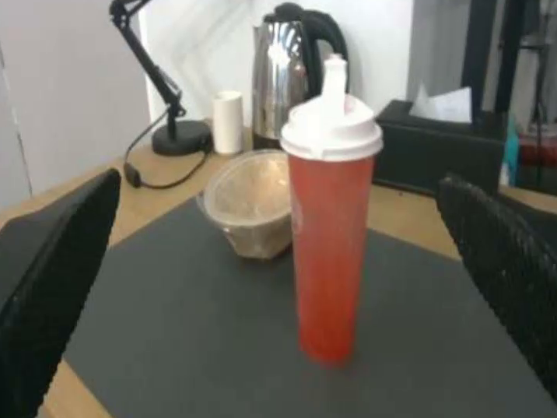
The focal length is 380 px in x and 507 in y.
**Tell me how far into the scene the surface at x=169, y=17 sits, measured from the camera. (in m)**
Somewhere near 1.094 metres.

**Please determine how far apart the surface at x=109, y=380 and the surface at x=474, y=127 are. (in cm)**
approx 61.2 centimetres

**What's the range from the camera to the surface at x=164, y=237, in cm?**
Close to 58.3 centimetres.

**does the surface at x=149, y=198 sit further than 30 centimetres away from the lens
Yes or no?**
Yes

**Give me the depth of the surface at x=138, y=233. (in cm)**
Looks like 59.2 centimetres.

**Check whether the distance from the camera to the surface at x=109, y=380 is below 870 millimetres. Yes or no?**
Yes

